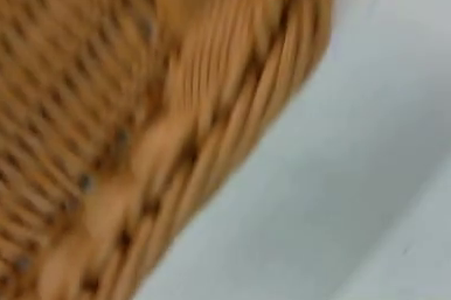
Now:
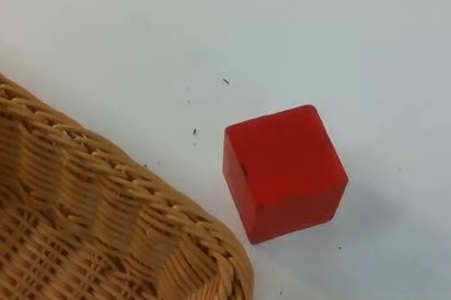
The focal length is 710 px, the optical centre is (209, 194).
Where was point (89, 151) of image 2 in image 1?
out of view
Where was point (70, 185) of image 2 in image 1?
out of view
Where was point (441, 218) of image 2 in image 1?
out of view
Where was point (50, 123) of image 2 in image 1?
out of view
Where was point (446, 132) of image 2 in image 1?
out of view
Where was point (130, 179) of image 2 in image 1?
out of view
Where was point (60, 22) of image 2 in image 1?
out of view
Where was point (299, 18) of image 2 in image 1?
out of view
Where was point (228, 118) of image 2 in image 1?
out of view
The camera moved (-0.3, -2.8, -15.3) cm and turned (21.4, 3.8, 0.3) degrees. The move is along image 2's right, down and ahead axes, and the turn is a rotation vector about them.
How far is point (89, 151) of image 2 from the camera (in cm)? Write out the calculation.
In image 1: out of view, so can't triangulate
Depth by eye ≈ 34.5 cm
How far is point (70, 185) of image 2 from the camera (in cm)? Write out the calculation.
In image 1: out of view, so can't triangulate
Depth by eye ≈ 36.1 cm
